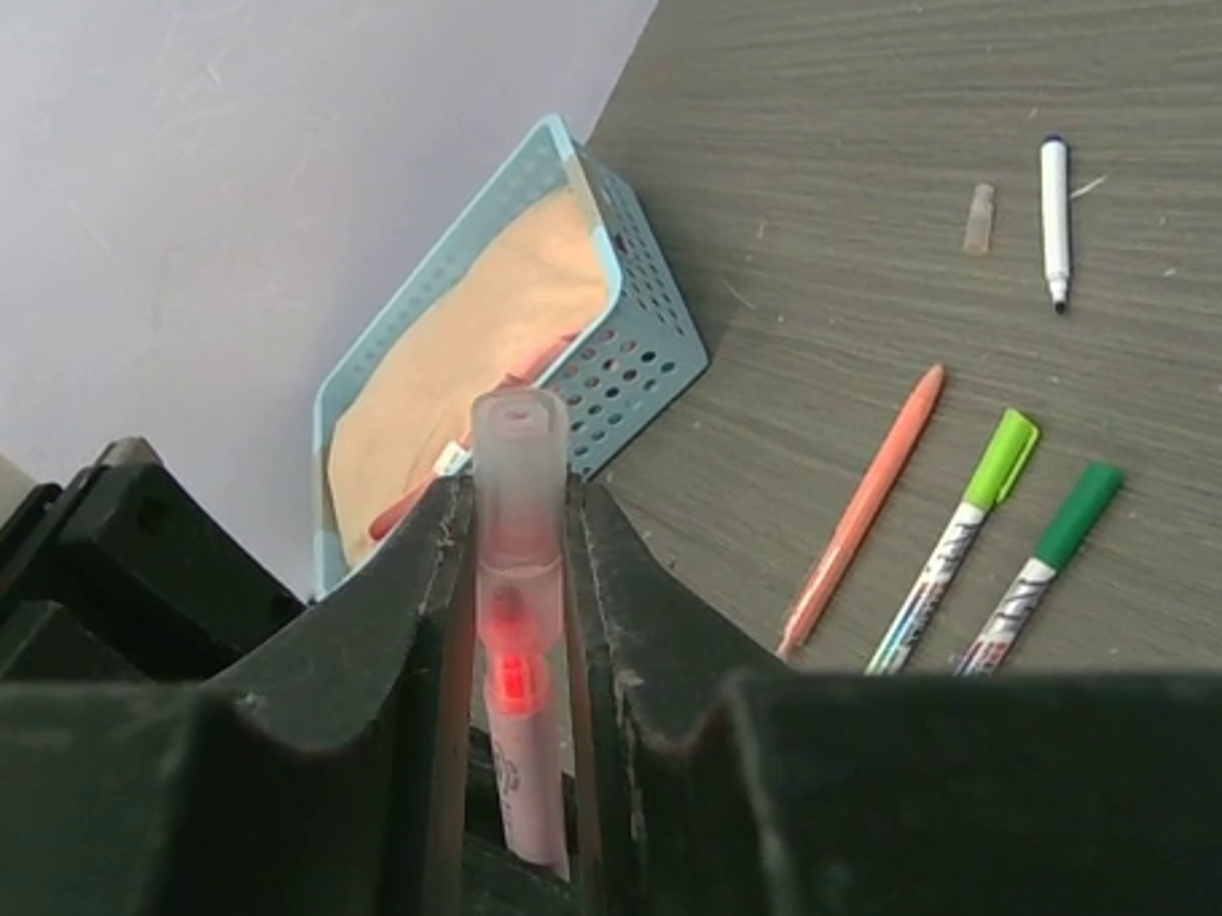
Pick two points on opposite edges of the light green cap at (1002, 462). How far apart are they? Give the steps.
True span ≈ 3.9 cm
Opposite edges: (981, 505), (1025, 416)
Span in pixels = √((1025 − 981)² + (505 − 416)²) = 99 px
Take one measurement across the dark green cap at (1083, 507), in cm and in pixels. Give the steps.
True span ≈ 4.1 cm
Opposite edges: (1046, 560), (1112, 466)
Span in pixels = √((1112 − 1046)² + (560 − 466)²) = 115 px
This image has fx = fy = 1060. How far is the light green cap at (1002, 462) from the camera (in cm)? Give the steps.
Depth = focal length × true span ÷ span in pixels = 1060 × 3.9 ÷ 99 = 41.8 cm
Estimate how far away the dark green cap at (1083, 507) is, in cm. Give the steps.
Depth = focal length × true span ÷ span in pixels = 1060 × 4.1 ÷ 115 = 37.8 cm
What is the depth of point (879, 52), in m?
0.583
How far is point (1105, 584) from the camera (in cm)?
36.9
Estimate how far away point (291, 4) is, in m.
0.750
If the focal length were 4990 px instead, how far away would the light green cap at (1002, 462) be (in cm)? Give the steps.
Depth = focal length × true span ÷ span in pixels = 4990 × 3.9 ÷ 99 = 196.6 cm
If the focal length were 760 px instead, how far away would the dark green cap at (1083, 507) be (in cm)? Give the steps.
Depth = focal length × true span ÷ span in pixels = 760 × 4.1 ÷ 115 = 27.1 cm
